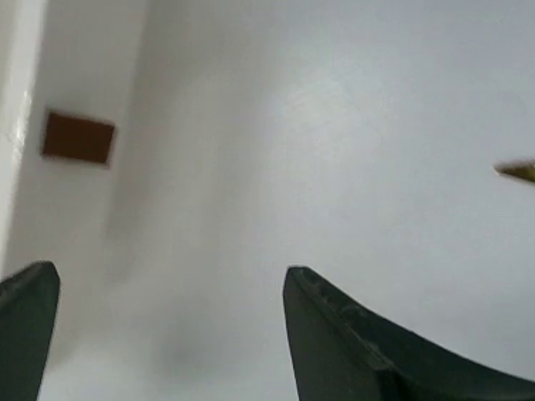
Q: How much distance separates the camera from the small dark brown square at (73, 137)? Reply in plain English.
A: Roughly 23.4 cm from the viewpoint.
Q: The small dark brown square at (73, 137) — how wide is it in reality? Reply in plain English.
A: I'd say 1.9 cm.
